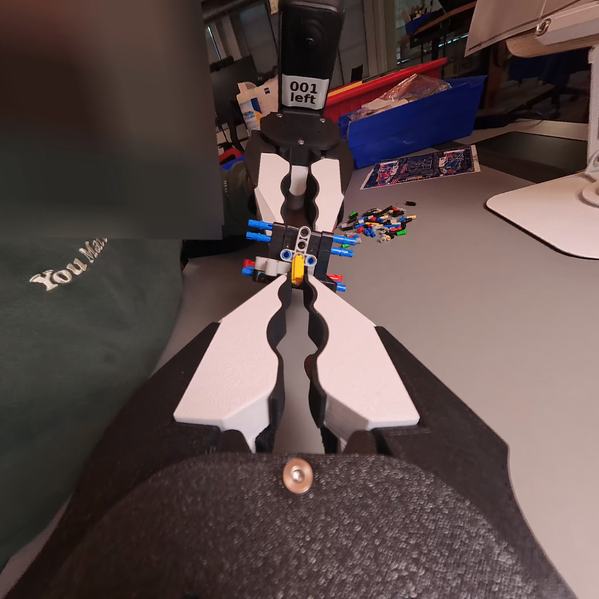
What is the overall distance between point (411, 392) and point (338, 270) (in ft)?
0.856

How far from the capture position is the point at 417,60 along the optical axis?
453.7 centimetres

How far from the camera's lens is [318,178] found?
0.206m

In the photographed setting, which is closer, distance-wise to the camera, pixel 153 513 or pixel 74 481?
pixel 153 513

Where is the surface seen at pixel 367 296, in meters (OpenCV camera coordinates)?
(0.073, -0.003, 0.269)

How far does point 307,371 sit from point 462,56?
20.027 ft

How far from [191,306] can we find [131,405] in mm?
309

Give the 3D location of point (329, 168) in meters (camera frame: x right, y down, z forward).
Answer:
(0.025, -0.111, 0.213)

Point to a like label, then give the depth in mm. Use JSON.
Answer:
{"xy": [303, 92], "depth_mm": 220}

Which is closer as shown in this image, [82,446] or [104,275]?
[82,446]

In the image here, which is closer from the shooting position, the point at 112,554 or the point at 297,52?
the point at 112,554

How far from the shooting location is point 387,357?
81 millimetres

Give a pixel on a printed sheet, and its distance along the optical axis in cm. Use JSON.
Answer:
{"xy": [421, 167], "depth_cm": 51.6}

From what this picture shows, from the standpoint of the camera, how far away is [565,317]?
0.189 metres

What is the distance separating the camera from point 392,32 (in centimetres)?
497.1

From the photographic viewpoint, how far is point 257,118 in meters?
1.104

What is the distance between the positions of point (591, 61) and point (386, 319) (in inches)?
12.69

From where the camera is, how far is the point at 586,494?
0.120m

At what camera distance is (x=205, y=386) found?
0.071m
